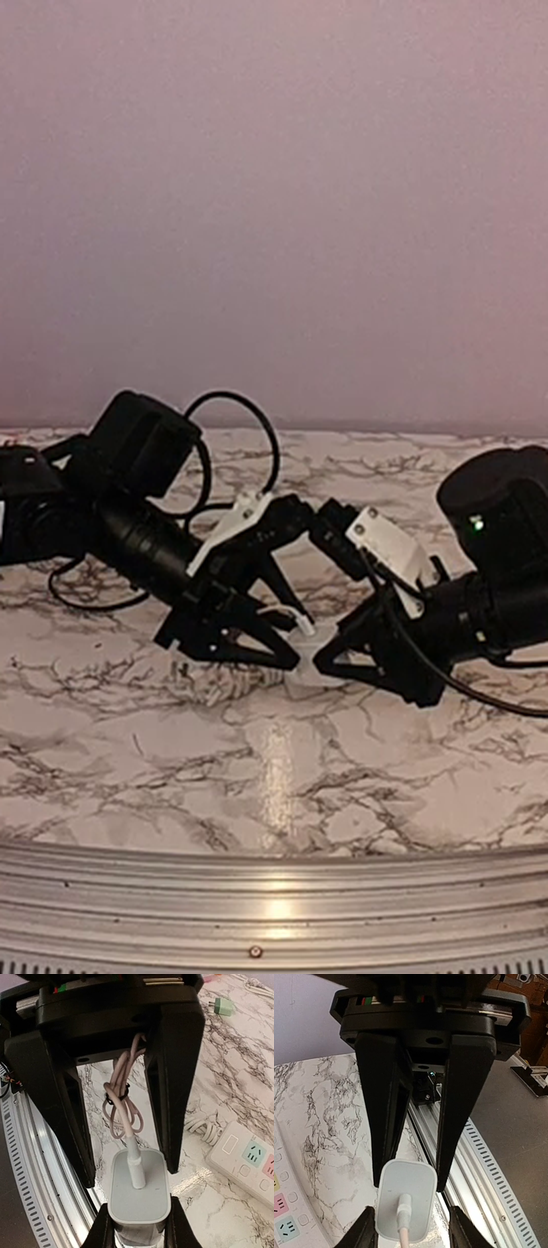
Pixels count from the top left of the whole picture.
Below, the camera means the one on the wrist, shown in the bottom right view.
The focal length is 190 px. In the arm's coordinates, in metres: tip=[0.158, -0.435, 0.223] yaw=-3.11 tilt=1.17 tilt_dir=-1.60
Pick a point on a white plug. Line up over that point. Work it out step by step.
White plug: at (418, 1182)
Where the gripper would land: (414, 1215)
Gap right in the image ≈ -0.001 m
Gap up in the image ≈ 0.012 m
Image right, in the arm's axes = (cos(yaw), sin(yaw)) = (cos(-3.11), sin(-3.11)) = (-1.000, -0.032)
Image up, in the arm's axes = (-sin(yaw), cos(yaw)) = (0.032, -1.000)
Move = gap right × image right + gap up × image up = -0.001 × (-1.000, -0.032) + 0.012 × (0.032, -1.000) = (0.001, -0.012) m
Goal = tip + move = (0.158, -0.435) + (0.001, -0.012) = (0.159, -0.447) m
Length of the move = √(0.001² + (-0.012)²) = 0.012 m
Lined up already (within 0.02 m)? 0.012 < 0.02, so yes
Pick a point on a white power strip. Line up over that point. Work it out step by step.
White power strip: at (275, 1202)
Where the gripper would land: (414, 1215)
Gap right in the image ≈ -0.196 m
Gap up in the image ≈ 0.031 m
Image right, in the arm's axes = (cos(yaw), sin(yaw)) = (cos(-3.11), sin(-3.11)) = (-1.000, -0.032)
Image up, in the arm's axes = (-sin(yaw), cos(yaw)) = (0.032, -1.000)
Move = gap right × image right + gap up × image up = -0.196 × (-1.000, -0.032) + 0.031 × (0.032, -1.000) = (0.197, -0.025) m
Goal = tip + move = (0.158, -0.435) + (0.197, -0.025) = (0.355, -0.460) m
Length of the move = √(0.197² + (-0.025)²) = 0.199 m
Lined up already (within 0.02 m)? 0.199 ≥ 0.02, so no
